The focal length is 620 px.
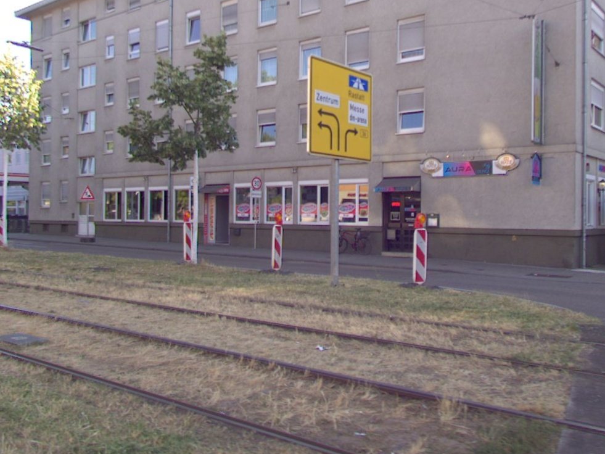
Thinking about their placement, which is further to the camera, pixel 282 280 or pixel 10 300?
pixel 282 280

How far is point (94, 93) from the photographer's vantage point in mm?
36777

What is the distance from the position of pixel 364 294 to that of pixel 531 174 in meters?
11.6

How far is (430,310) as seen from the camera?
939 centimetres

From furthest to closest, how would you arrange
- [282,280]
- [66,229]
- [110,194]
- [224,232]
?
1. [66,229]
2. [110,194]
3. [224,232]
4. [282,280]

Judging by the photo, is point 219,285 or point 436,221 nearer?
point 219,285

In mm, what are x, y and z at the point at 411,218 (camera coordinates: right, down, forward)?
(4189, -341, 23671)

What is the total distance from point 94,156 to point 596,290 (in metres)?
29.8

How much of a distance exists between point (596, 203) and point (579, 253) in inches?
109

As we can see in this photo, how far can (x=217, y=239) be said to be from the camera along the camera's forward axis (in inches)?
1239

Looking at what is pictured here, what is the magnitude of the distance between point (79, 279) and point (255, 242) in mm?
13953

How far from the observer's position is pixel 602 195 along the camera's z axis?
22975 mm

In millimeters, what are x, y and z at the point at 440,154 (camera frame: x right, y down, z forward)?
(5093, -2607, 22479)

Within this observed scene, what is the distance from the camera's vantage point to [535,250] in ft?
67.1

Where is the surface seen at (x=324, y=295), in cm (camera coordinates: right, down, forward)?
(39, 120, 1116)

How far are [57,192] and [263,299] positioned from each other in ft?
106

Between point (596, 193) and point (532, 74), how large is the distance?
17.4 feet

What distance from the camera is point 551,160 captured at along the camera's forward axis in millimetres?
19994

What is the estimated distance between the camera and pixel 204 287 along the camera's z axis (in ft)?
41.1

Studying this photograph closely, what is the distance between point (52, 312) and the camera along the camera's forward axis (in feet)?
31.7

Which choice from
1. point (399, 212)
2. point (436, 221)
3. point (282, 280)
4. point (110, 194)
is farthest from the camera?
point (110, 194)

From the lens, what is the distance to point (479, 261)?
71.2 ft

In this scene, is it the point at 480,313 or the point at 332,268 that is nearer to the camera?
the point at 480,313
